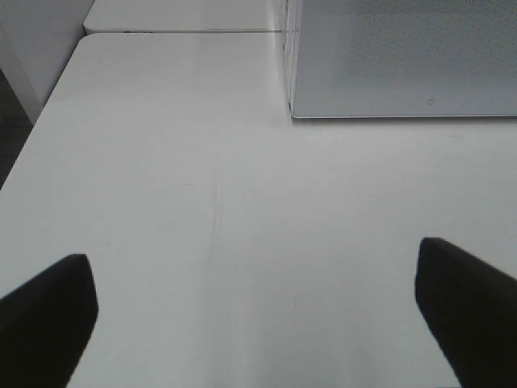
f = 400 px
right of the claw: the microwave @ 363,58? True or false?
True.

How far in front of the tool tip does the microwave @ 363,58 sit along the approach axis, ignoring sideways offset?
Approx. 37.7 cm.

